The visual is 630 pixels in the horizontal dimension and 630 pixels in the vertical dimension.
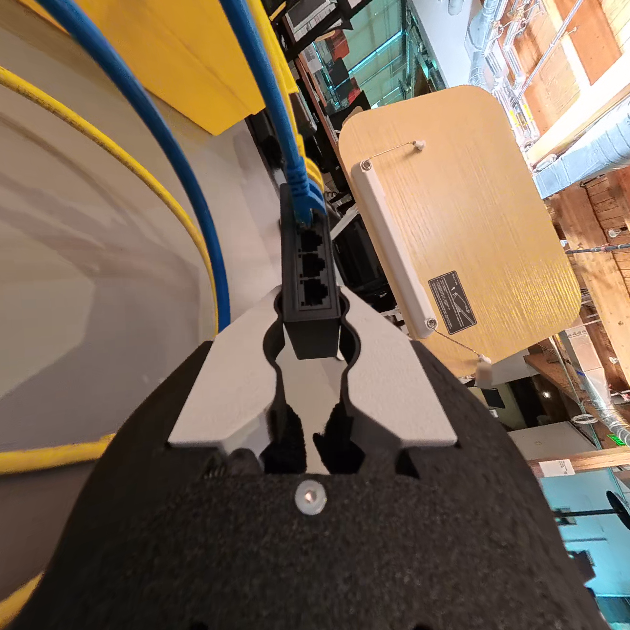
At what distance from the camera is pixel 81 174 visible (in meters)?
0.143

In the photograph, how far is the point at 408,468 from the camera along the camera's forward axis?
0.203ft

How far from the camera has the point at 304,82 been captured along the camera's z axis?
2.094 m

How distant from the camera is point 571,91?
3.413 m

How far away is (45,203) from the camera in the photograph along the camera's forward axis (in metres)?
0.122

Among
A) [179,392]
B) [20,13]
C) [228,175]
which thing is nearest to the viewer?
[179,392]

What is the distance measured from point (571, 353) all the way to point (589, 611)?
6.250m

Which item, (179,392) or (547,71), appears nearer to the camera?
(179,392)

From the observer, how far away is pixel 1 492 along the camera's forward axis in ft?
0.266

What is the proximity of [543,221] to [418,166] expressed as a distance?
18.1 cm

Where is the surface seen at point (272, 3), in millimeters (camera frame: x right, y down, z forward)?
(-217, -1578, 1338)

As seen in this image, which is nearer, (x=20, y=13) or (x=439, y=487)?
(x=439, y=487)

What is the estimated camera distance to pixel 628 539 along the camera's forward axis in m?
4.464

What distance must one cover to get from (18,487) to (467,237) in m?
0.403

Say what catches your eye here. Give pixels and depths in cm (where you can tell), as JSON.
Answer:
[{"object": "white bar", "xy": [392, 251], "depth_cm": 29.6}, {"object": "black switch", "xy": [306, 265], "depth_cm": 12.5}, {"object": "blue plug", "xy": [300, 191], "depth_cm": 11.2}, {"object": "blue cord", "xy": [204, 211]}]

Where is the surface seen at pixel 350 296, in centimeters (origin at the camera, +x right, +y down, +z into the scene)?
(1.6, -0.9, 11.9)

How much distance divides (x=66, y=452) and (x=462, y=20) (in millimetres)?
6420

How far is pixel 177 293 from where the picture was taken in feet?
0.555
